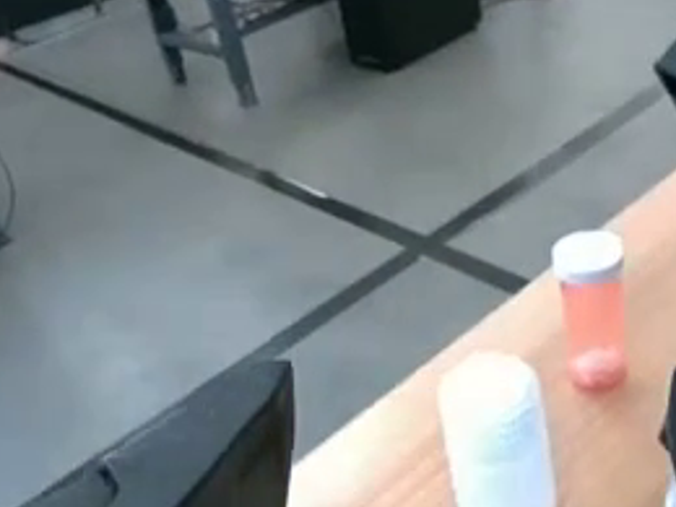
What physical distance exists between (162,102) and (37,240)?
111.7 cm

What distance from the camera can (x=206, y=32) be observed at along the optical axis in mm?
3819

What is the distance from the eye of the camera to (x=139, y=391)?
204.9 centimetres

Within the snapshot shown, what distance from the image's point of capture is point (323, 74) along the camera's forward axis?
3.70m

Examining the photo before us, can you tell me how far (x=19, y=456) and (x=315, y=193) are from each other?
1.21 meters

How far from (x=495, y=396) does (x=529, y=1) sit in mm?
4003

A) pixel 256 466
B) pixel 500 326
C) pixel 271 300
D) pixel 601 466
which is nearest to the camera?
pixel 256 466

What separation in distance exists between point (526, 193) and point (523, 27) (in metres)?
1.49

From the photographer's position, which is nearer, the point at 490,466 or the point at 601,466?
the point at 490,466

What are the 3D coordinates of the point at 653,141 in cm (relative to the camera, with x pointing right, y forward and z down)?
(99.0, 254.9, -35.0)

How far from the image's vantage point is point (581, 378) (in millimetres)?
326

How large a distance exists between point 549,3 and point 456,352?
3.81 metres

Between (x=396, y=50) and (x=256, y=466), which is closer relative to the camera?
(x=256, y=466)

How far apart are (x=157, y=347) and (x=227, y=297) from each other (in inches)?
9.46

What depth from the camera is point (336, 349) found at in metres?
2.02

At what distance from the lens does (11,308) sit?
251.3 centimetres

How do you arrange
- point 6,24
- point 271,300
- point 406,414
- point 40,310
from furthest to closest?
point 6,24, point 40,310, point 271,300, point 406,414

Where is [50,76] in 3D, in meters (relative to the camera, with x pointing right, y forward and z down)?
(-1.443, 4.439, -0.898)

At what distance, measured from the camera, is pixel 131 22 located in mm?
4985

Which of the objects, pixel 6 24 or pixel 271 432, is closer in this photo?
pixel 271 432

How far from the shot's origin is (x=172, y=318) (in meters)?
2.29

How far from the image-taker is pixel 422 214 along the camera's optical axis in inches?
97.56

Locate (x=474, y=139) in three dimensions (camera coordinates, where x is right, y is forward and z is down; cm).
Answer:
(47.0, 283.8, -38.9)
